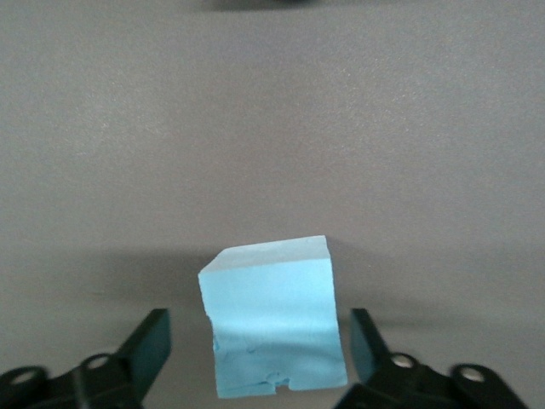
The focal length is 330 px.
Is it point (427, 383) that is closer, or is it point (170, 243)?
point (427, 383)

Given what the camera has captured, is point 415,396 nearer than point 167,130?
Yes

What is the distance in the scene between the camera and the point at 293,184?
204mm

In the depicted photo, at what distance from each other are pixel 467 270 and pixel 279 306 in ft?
0.44

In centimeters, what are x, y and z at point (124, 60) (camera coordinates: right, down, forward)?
(-9.4, -9.1, 20.5)

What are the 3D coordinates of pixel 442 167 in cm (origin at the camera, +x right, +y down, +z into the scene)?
(10.2, -2.3, 19.8)

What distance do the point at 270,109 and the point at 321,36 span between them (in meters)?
0.05

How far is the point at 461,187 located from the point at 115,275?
22.6 centimetres

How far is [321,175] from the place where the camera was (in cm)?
20.3

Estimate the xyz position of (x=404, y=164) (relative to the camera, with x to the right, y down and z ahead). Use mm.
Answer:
(79, -25, 200)

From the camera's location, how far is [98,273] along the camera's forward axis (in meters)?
0.22

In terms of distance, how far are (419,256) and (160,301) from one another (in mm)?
167

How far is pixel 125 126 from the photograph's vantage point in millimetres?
208

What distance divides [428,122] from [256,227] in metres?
0.12

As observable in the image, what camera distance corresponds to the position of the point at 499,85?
193mm

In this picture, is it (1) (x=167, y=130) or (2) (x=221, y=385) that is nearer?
(2) (x=221, y=385)

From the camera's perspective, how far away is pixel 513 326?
20.2 cm

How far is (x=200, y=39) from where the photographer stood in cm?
20.1

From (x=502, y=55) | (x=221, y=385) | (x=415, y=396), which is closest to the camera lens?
(x=415, y=396)

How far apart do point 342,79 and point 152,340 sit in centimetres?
17.2

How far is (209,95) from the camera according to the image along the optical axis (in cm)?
20.3

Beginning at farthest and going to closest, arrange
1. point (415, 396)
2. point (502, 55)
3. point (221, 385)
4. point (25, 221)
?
point (25, 221) → point (502, 55) → point (221, 385) → point (415, 396)

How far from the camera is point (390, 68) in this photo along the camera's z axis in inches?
7.73
